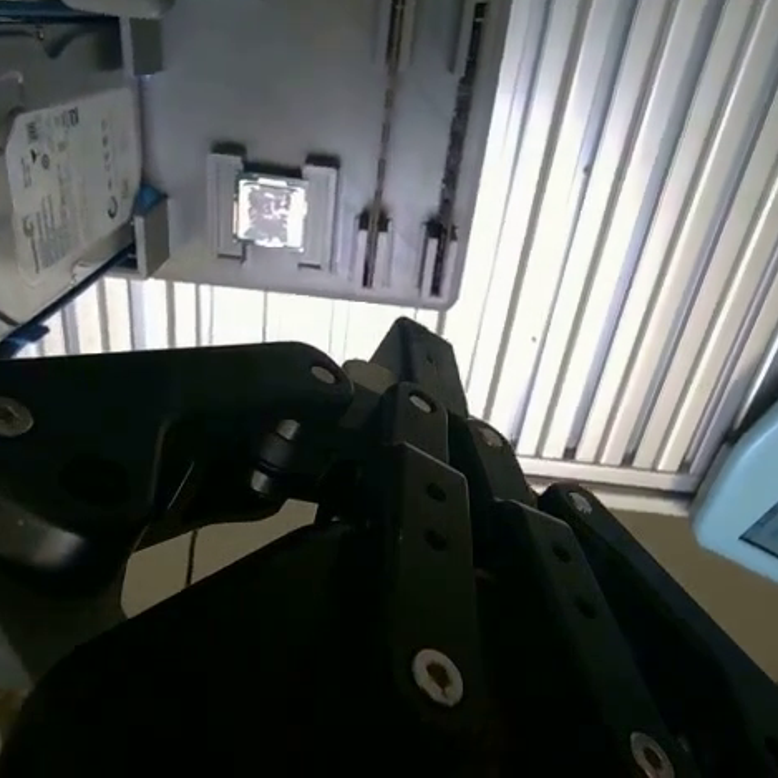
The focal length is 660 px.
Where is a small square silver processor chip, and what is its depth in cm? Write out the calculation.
Location: (272, 204)
Edge pixels: (235, 208), (306, 214)
Size in pixels = sqrt((306 - 235)^2 + (214 - 208)^2) = 71 px
Physical size: about 3.6 cm
Depth = focal length * physical size / size in pixels = 660 * 3.6 / 71 = 33.5 cm
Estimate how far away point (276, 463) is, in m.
0.11
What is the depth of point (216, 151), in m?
0.33
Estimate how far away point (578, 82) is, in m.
0.32
